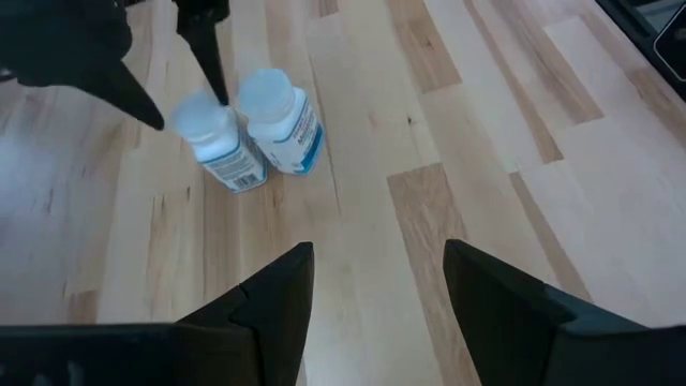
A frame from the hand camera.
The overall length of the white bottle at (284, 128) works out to 3.5 inches.
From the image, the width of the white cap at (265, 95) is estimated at 1.5 inches.
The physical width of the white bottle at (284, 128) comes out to 2.0 inches.
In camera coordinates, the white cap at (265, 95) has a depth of 9.5 inches.
